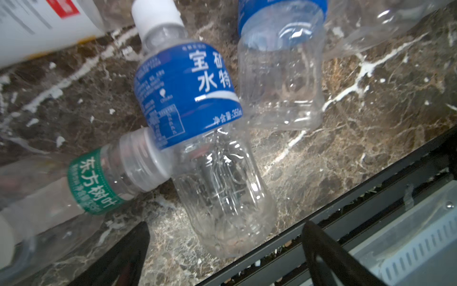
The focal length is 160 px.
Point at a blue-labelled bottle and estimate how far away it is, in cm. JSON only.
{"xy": [184, 91], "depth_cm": 8.5}
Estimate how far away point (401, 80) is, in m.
0.192
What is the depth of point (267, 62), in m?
0.107
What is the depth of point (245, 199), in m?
0.101
